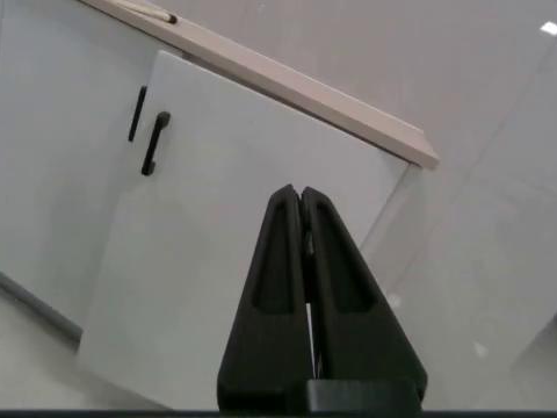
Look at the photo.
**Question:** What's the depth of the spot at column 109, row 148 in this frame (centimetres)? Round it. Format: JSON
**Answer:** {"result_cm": 71}

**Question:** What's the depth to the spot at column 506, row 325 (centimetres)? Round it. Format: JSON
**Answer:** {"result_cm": 115}

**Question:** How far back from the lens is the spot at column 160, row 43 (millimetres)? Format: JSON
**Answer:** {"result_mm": 615}

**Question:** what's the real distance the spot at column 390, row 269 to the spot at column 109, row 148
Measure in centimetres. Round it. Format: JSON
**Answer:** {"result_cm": 90}

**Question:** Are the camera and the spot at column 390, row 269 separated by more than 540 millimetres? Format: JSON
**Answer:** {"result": true}

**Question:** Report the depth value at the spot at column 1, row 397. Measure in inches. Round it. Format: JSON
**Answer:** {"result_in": 29}

